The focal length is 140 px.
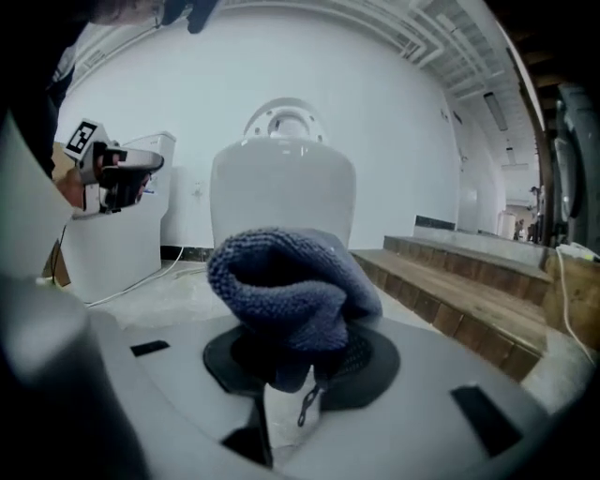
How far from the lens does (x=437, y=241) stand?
2.655 feet

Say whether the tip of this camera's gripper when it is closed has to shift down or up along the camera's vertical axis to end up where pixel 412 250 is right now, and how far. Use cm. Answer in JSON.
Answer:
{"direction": "down", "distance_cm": 4.0}

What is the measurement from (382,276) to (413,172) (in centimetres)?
101.6

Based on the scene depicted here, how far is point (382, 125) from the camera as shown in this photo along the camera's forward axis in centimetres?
86.0

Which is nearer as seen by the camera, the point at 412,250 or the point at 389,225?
the point at 412,250

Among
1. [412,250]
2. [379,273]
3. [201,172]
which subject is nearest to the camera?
[379,273]

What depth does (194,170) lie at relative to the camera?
656mm

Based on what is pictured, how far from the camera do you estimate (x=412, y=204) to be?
101.5 centimetres

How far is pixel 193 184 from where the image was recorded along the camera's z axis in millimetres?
668

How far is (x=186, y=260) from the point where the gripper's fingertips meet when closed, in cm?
95.4

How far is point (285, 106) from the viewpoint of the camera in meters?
0.641

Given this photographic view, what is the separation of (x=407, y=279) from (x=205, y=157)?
1161mm

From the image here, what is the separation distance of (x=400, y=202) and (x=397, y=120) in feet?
2.403

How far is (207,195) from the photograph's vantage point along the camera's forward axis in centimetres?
69.7

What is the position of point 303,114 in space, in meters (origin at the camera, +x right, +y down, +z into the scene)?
(-0.012, -0.662, 0.636)

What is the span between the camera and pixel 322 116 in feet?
2.503

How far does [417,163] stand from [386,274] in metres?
1.115

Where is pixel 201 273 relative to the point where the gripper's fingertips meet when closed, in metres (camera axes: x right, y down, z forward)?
(-0.524, 0.139, 0.508)

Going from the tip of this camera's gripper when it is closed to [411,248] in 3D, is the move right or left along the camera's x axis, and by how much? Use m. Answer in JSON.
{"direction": "right", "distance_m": 0.666}

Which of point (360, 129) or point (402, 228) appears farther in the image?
point (402, 228)

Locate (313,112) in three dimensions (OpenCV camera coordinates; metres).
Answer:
(0.044, -0.670, 0.629)

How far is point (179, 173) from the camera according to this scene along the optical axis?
635 mm

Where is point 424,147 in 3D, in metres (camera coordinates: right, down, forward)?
(1.130, -0.840, 0.977)

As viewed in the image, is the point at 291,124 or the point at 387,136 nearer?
the point at 291,124

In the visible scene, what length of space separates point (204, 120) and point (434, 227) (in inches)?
80.90

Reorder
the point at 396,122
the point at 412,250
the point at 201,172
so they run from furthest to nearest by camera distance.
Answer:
the point at 396,122
the point at 412,250
the point at 201,172

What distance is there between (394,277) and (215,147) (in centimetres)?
112.8
